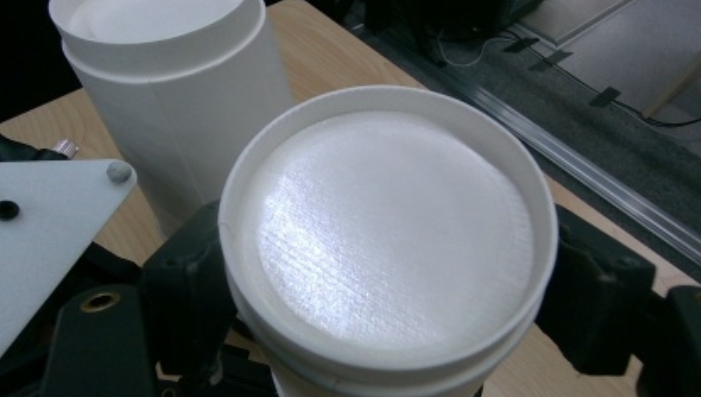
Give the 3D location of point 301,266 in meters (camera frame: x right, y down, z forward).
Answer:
(-0.010, 0.013, 0.071)

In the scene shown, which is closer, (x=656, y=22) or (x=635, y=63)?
(x=635, y=63)

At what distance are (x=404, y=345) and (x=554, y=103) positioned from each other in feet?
4.872

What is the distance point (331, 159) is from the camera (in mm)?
85

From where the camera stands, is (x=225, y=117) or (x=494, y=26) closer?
(x=225, y=117)

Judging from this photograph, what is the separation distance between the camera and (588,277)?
0.070m

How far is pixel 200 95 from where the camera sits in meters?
0.121

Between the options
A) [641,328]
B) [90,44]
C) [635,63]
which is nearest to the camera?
[641,328]

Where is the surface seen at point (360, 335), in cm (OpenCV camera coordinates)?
(0.2, 2.4, 6.4)

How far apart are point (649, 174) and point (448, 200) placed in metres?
1.390

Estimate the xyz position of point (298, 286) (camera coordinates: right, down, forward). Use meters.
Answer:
(-0.010, 0.017, 0.069)

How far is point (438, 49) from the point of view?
1468 millimetres

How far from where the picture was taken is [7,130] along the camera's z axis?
0.409 metres

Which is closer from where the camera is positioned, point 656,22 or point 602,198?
point 602,198

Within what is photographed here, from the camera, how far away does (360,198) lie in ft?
0.261

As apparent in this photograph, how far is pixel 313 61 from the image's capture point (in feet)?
1.552

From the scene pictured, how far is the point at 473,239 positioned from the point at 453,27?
1.688 metres

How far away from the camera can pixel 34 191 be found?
0.085 meters

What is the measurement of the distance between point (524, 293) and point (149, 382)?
0.207 ft

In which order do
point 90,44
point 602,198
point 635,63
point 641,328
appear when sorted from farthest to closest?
point 635,63, point 602,198, point 90,44, point 641,328

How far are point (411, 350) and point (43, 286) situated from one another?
0.080 metres

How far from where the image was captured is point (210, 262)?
70mm
